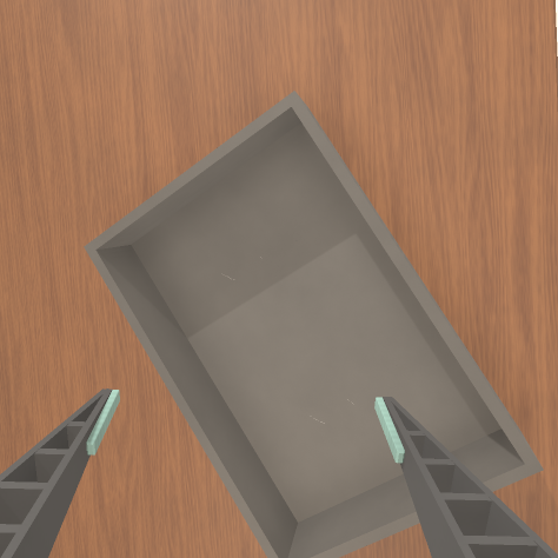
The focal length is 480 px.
Between the surface at <183, 0> and the surface at <331, 137>, the end effector is closest to the surface at <331, 137>.
The bin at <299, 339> lies ahead of the gripper tips, along the gripper axis, by 9 inches.
